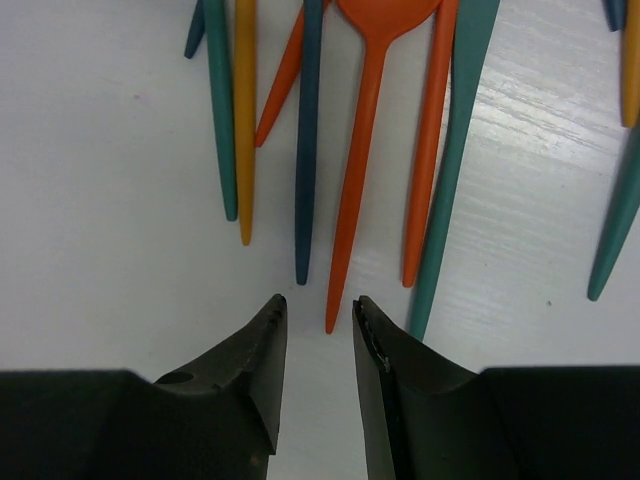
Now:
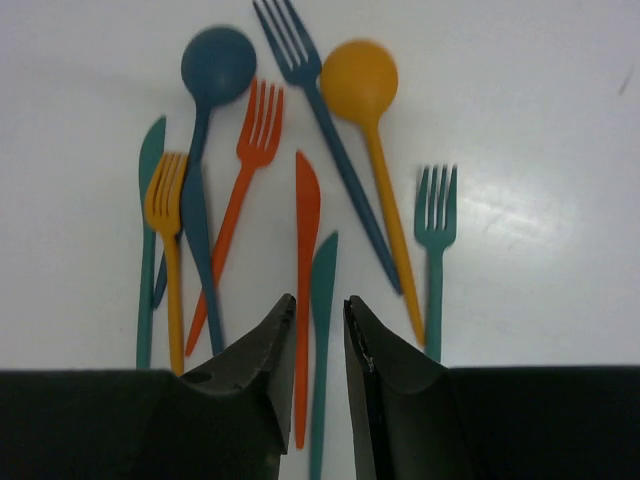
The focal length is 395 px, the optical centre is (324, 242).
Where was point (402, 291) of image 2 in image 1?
[624, 20]
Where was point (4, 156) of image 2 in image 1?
out of view
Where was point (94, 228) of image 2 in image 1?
out of view
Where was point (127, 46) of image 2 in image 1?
out of view
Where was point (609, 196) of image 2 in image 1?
out of view
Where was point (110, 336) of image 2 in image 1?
[120, 108]
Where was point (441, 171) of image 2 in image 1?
out of view
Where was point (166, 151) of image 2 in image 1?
out of view
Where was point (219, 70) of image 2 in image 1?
out of view
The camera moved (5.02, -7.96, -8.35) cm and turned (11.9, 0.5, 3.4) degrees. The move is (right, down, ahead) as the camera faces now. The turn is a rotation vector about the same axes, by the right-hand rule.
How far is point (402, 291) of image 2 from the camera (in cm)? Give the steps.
Same point in image 1: (624, 20)
Lens distortion: small
With the camera's turn undone = (624, 20) rotated by (-11.9, -0.5, -3.4) degrees = (582, 104)
Disparity in y = 104 - 291 = -187 px
Pixels from centre = 104 - 242 = -138 px
Depth = (focal length * move down - pixels from centre * move ahead) / disparity = (395 * (-7.96) - (-138) * (-8.35)) / (-187) = (-3144.2 - 1152.3) / (-187) = -4296.5 / (-187) = 23.0 cm
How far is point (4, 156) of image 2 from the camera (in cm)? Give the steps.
Same point in image 1: out of view, so can't triangulate
Depth ~ 24.8 cm
